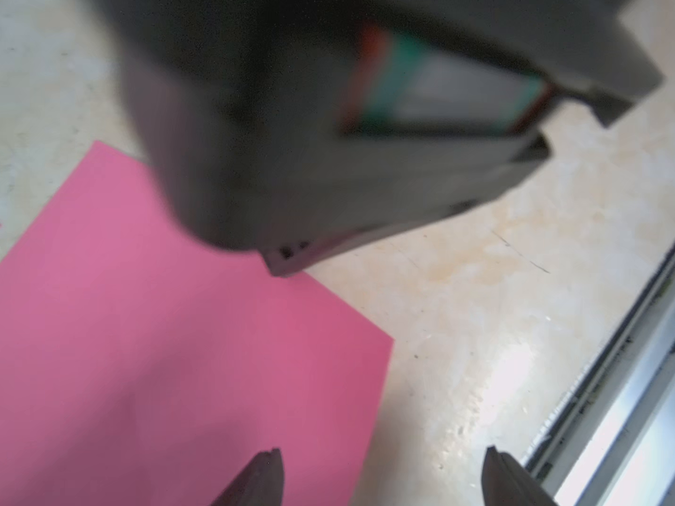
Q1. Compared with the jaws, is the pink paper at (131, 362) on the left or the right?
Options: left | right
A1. left

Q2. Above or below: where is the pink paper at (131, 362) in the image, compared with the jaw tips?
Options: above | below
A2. above

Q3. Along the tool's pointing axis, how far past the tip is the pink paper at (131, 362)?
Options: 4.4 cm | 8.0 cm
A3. 4.4 cm

